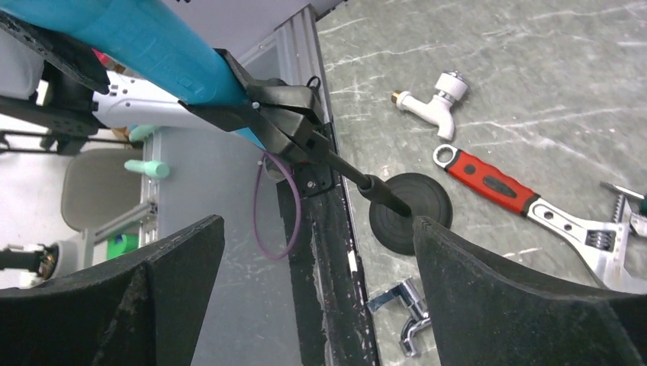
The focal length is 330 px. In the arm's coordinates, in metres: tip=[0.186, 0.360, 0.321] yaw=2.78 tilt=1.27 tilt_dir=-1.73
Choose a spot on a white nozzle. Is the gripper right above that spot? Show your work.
White nozzle: at (434, 112)
Spot straight below the gripper: (465, 269)
Gap right in the image ≈ -0.007 m
Gap up in the image ≈ 0.200 m
Image right, in the arm's axes = (cos(yaw), sin(yaw)) = (cos(2.78), sin(2.78)) = (-0.935, 0.354)
Image up, in the arm's axes = (-sin(yaw), cos(yaw)) = (-0.354, -0.935)
Move = gap right × image right + gap up × image up = -0.007 × (-0.935, 0.354) + 0.200 × (-0.354, -0.935) = (-0.064, -0.189) m
Goal = tip + move = (0.186, 0.360) + (-0.064, -0.189) = (0.122, 0.171) m
Length of the move = √((-0.064)² + (-0.189)²) = 0.200 m
Lined up (within 0.02 m)? 0.200 ≥ 0.02, so no
